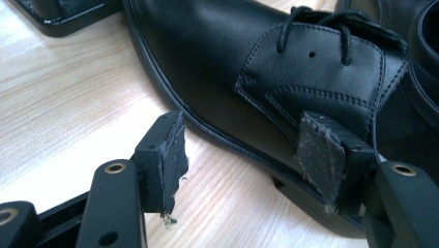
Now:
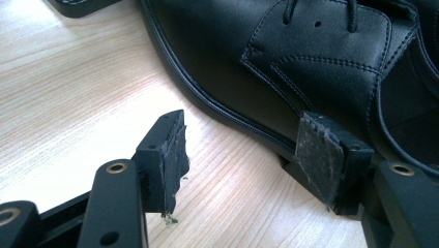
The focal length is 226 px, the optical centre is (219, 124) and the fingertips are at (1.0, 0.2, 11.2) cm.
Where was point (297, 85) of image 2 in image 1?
[292, 116]
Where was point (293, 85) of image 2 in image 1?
[288, 115]
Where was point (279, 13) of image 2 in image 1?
[272, 42]
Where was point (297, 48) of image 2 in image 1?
[292, 78]
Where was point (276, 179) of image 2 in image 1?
[271, 200]
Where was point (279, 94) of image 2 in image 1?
[273, 123]
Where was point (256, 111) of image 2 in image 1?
[249, 136]
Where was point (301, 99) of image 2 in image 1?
[296, 130]
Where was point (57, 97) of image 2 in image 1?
[41, 126]
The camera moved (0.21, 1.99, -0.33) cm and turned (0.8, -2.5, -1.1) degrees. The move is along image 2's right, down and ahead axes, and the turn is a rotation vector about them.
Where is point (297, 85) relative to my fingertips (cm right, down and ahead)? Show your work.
Same point in image 1: (292, 116)
Lens distortion: small
Corrected for the turn = (292, 116) rotated by (-0.8, 2.5, 1.1) degrees = (303, 121)
Shift in y = 121 − 85 = 36 px
Pixels from centre = 121 − 124 = -3 px
Depth = (focal length × move down − pixels from centre × move ahead) ÷ shift = (226 × 1.99 − (-3) × (-0.33)) ÷ 36 = (449.74 − 0.99) ÷ 36 = 448.75 ÷ 36 = 12.5 cm
Right of the camera = (x − centre x) × depth ÷ focal length = (297 − 219) × 12.5 ÷ 226 = 4.3 cm
Down from the camera = (y − centre y) × depth ÷ focal length = (85 − 124) × 12.5 ÷ 226 = -2.2 cm
From the fingertips = (right, down, depth) − fingertips = (4.3, -2.2, 12.5) − (1.0, 0.2, 11.2) = (3.3, -2.4, 1.3) cm
Is that point where the fingertips would close? no
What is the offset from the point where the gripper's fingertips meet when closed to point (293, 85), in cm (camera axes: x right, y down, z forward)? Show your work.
Same point in image 1: (288, 115)
Lens distortion: small
Corrected for the turn = (288, 115) rotated by (-0.8, 2.5, 1.1) degrees = (299, 119)
Shift in y = 119 − 85 = 34 px
Pixels from centre = 119 − 124 = -5 px
Depth = (focal length × move down − pixels from centre × move ahead) ÷ shift = (226 × 1.99 − (-5) × (-0.33)) ÷ 34 = (449.74 − 1.65) ÷ 34 = 448.09 ÷ 34 = 13.2 cm
Right of the camera = (x − centre x) × depth ÷ focal length = (293 − 219) × 13.2 ÷ 226 = 4.3 cm
Down from the camera = (y − centre y) × depth ÷ focal length = (85 − 124) × 13.2 ÷ 226 = -2.3 cm
From the fingertips = (right, down, depth) − fingertips = (4.3, -2.3, 13.2) − (1.0, 0.2, 11.2) = (3.3, -2.5, 2.0) cm
Is that point where the fingertips would close? no
